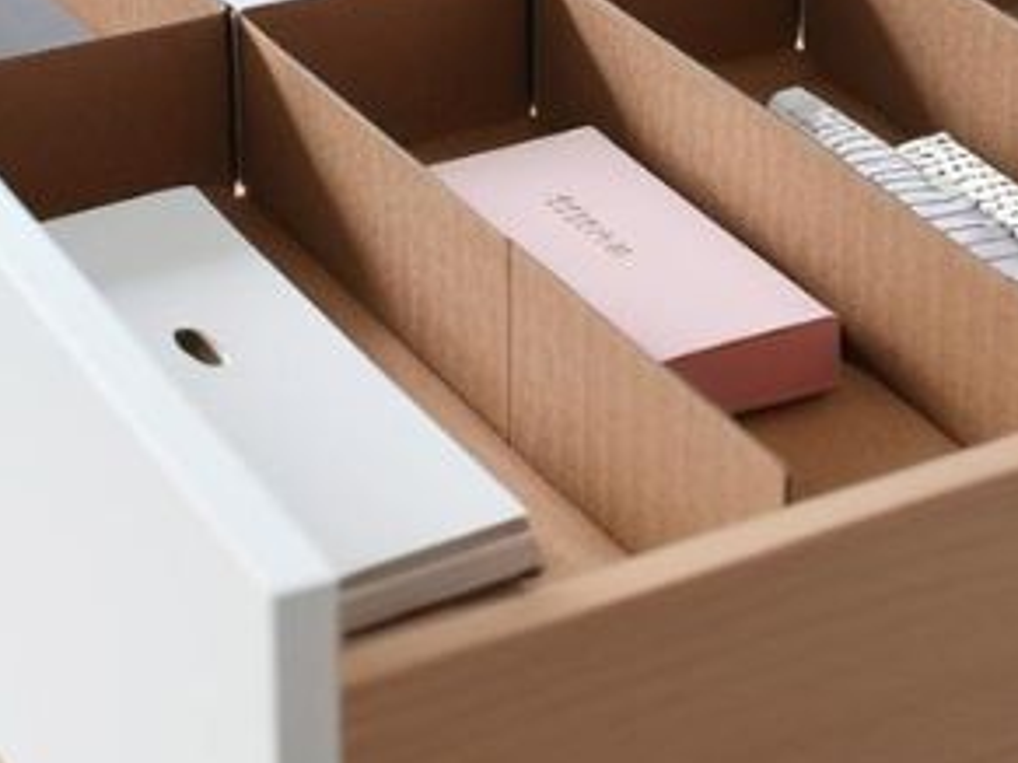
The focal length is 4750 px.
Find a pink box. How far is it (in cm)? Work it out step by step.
Position in the image: (655, 267)
Edge pixels: (484, 152), (830, 386)
Size in pixels = √((830 − 484)² + (386 − 152)²) = 418 px
True size ≈ 9.8 cm
Depth = focal length × true size ÷ size in pixels = 4750 × 9.8 ÷ 418 = 111.4 cm
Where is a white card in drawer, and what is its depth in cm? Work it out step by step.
Position in the image: (302, 407)
Edge pixels: (103, 208), (481, 586)
Size in pixels = √((481 − 103)² + (586 − 208)²) = 535 px
True size ≈ 11.7 cm
Depth = focal length × true size ÷ size in pixels = 4750 × 11.7 ÷ 535 = 103.9 cm
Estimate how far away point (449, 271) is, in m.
1.082
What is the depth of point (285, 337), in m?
1.074
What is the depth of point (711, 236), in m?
1.119
